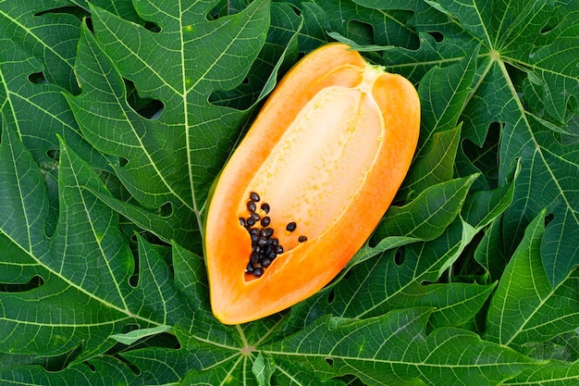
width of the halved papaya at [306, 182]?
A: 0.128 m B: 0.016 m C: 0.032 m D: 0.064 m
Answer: A
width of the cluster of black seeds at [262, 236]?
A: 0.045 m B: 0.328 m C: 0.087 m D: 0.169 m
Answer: A
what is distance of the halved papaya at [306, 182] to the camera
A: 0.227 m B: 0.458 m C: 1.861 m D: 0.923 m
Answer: D
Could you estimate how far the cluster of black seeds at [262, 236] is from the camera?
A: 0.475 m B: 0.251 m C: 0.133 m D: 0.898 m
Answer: D
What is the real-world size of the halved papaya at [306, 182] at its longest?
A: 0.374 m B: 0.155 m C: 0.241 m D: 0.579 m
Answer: C
